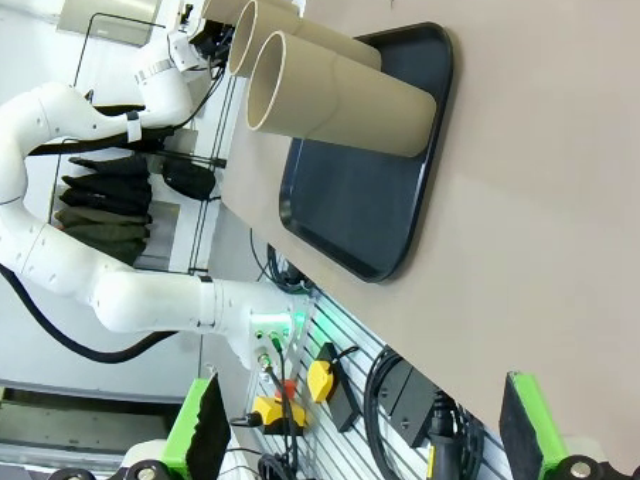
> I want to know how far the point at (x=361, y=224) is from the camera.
The distance between the lens and the point at (x=361, y=224) is 55.5 centimeters.
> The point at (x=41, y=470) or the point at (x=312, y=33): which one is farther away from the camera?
Of the point at (x=41, y=470) and the point at (x=312, y=33), the more remote from the camera is the point at (x=41, y=470).
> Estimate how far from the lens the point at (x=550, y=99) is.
The depth of the point at (x=550, y=99) is 33.9 centimeters.
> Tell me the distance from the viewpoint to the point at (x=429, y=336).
The z-distance from the camera to the point at (x=429, y=336) is 42.9 centimeters.
